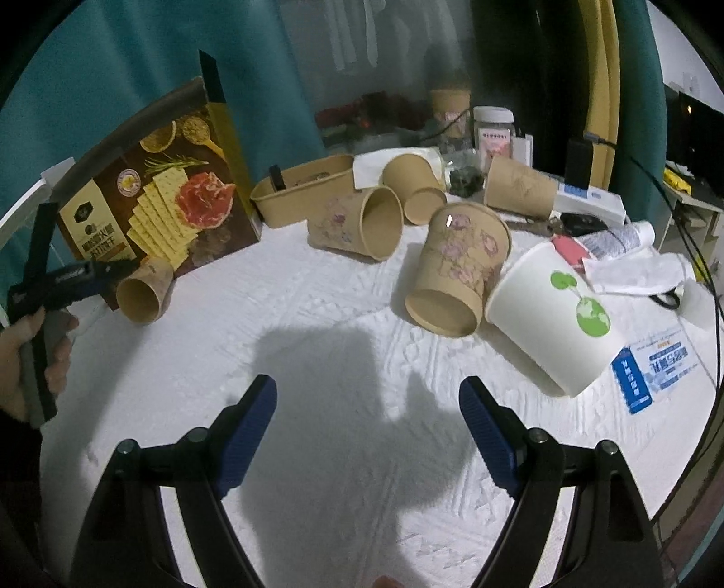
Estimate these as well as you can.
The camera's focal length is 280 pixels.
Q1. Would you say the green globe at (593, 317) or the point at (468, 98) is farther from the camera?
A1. The more distant is the point at (468, 98).

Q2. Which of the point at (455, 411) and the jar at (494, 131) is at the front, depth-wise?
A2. The point at (455, 411), I think.

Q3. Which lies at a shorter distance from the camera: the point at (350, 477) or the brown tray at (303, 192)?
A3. Pretty sure it's the point at (350, 477).

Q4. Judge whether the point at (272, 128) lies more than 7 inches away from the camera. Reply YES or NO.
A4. YES

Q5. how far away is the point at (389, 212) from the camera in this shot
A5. Around 11.2 inches.

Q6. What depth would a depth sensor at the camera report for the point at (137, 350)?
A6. Depth: 10.3 inches.

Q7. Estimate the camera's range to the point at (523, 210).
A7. It's roughly 10.7 inches from the lens.

